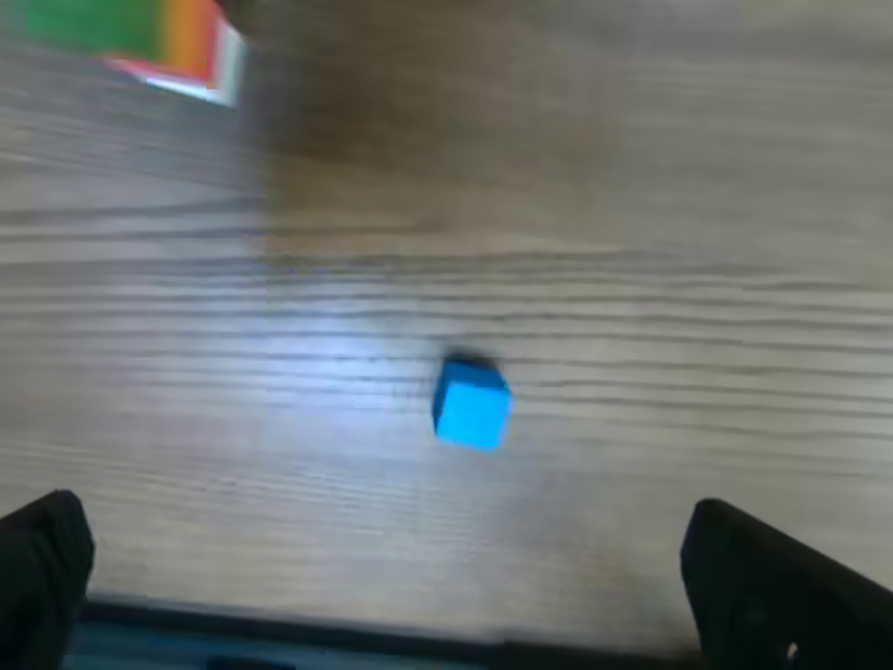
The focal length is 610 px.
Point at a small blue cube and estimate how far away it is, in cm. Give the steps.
Position in the image: (469, 404)
Endpoints: (435, 393), (506, 415)
Span in the image = √((506 − 435)² + (415 − 393)²) = 74 px
True span ≈ 2.9 cm
Depth = focal length × true span ÷ span in the image = 610 × 2.9 ÷ 74 = 23.9 cm
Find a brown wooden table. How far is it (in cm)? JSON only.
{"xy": [722, 222], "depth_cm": 24.6}
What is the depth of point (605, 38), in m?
0.23
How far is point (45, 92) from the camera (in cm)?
23.2
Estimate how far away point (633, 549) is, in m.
0.29
